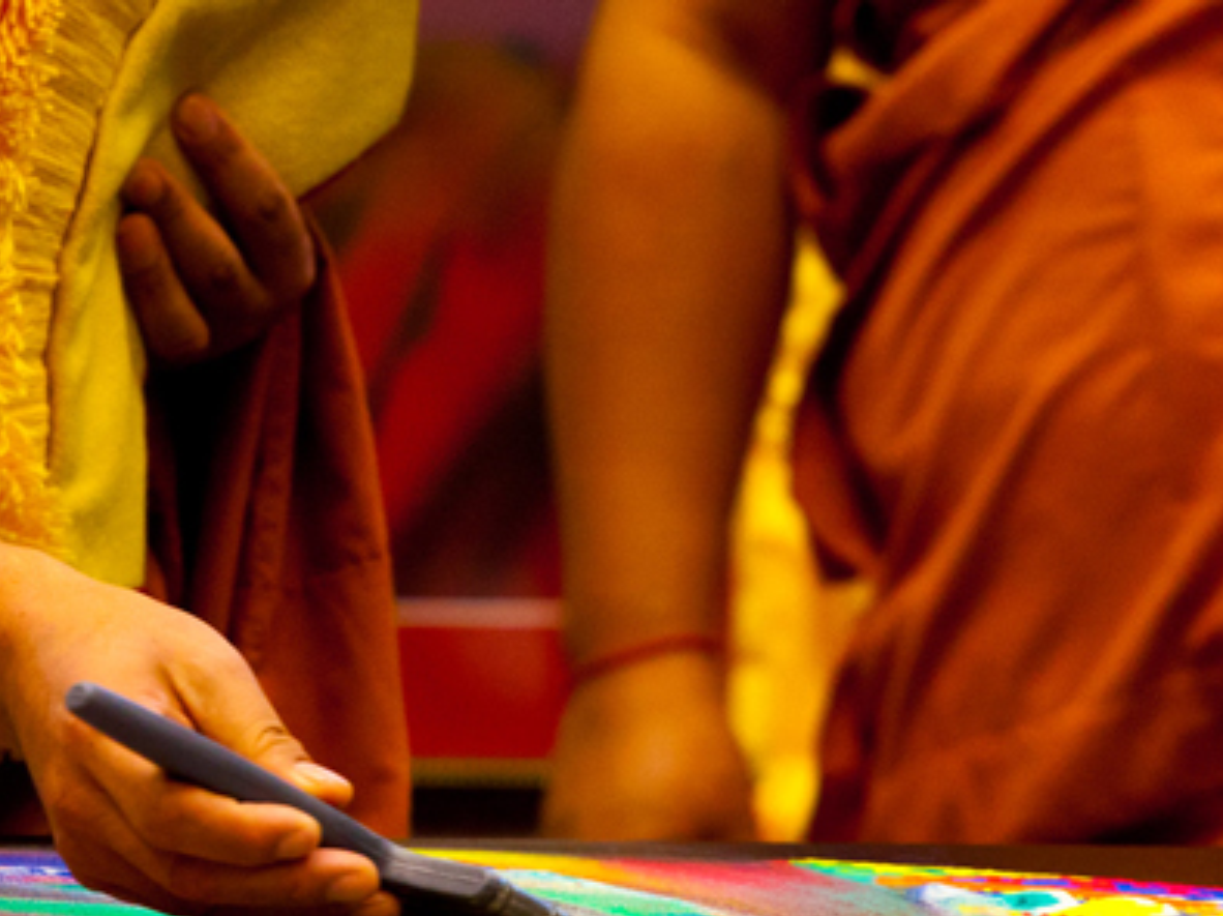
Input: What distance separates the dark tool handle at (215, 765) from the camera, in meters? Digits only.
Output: 1.070
